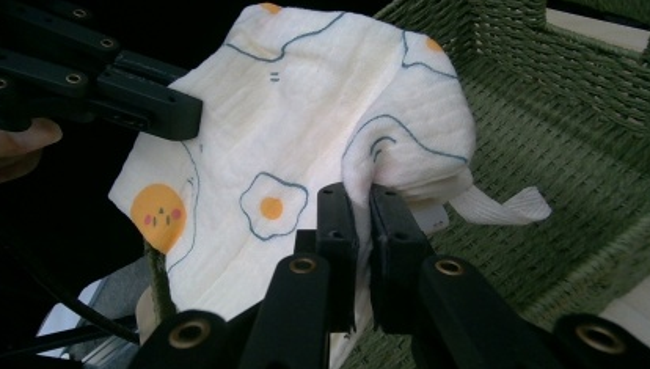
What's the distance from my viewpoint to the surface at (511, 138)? 32.1 cm.
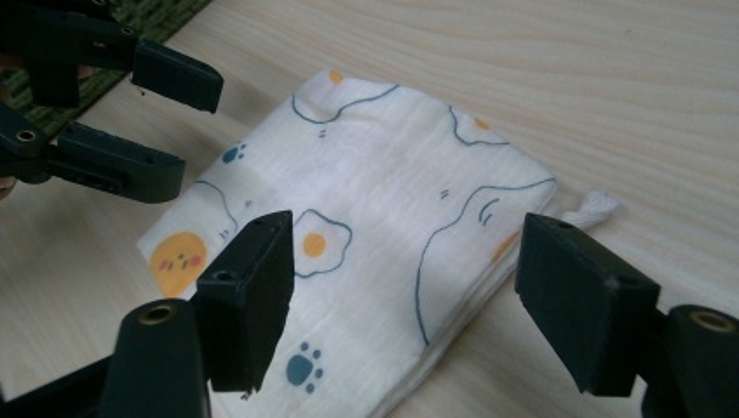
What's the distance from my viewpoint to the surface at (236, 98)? 24.9 cm.
